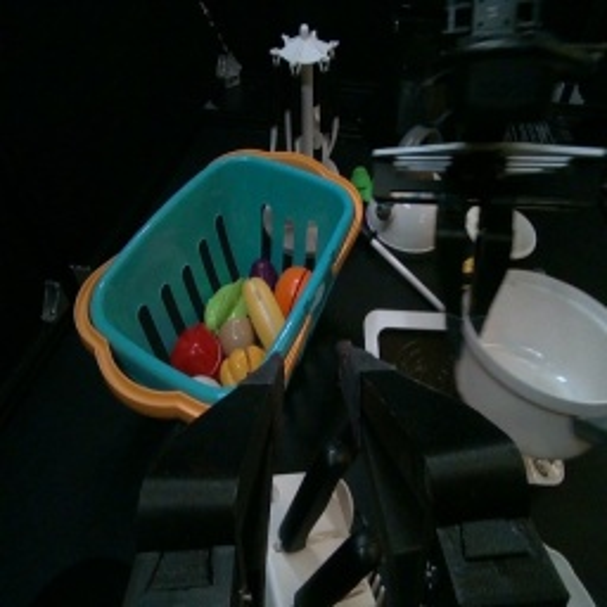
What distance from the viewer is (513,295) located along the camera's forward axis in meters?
0.289

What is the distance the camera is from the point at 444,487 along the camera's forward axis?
0.071 metres

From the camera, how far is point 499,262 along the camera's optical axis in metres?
0.237

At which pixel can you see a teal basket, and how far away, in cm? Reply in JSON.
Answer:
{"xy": [226, 262], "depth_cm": 43.0}

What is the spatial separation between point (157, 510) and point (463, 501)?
0.189 ft

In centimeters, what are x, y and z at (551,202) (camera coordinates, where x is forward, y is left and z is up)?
(21.6, -14.5, 4.6)

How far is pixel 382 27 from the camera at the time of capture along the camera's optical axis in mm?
661

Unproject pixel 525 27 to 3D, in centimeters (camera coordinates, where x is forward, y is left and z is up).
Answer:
(18.9, -11.3, 10.8)

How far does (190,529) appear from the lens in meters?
0.068

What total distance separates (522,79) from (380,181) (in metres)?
0.090

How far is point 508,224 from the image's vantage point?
0.764 feet

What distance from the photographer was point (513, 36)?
189 millimetres

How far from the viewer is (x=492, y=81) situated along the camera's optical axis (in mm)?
196

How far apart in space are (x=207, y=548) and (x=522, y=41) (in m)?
0.222
